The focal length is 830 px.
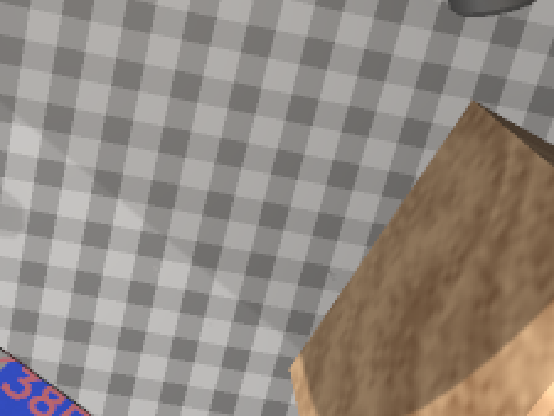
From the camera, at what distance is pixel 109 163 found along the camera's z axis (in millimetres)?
135

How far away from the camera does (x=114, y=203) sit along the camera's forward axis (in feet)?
0.454

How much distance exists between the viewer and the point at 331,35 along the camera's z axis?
0.430 feet

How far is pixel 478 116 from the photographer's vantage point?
5.19 inches

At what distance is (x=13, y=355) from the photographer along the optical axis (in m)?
0.148

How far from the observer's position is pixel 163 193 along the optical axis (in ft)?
0.454

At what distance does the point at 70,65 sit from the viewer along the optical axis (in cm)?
12.8

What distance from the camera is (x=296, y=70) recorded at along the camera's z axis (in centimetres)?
13.3
